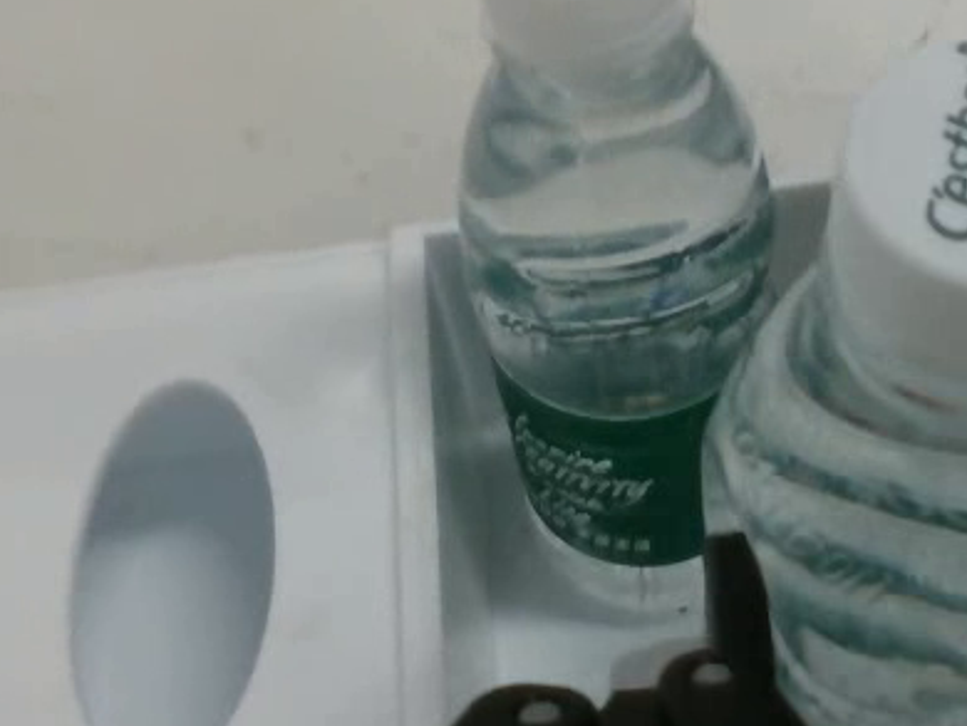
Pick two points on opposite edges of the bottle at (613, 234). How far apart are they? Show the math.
Physical span ≈ 5.5 cm
Endpoints: (463, 227), (770, 242)
Span in the image = √((770 - 463)² + (242 - 227)²) = 307 px
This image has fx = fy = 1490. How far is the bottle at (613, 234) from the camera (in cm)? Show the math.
Depth = focal length × physical span / span in the image = 1490 × 5.5 / 307 = 26.7 cm
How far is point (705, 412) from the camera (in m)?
0.291
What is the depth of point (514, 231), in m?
0.259
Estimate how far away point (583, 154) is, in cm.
24.4
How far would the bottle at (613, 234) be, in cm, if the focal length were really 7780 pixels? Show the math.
Depth = focal length × physical span / span in the image = 7780 × 5.5 / 307 = 139.4 cm
